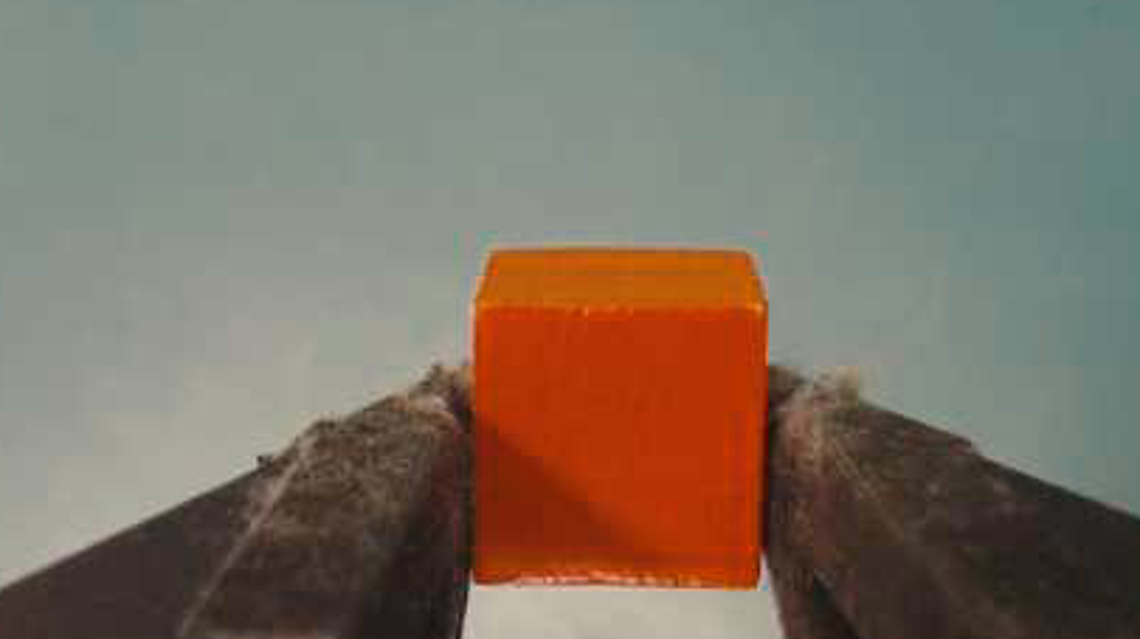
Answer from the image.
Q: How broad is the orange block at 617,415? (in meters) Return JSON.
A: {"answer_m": 0.022}
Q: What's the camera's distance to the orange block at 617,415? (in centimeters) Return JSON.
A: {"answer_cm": 13.5}
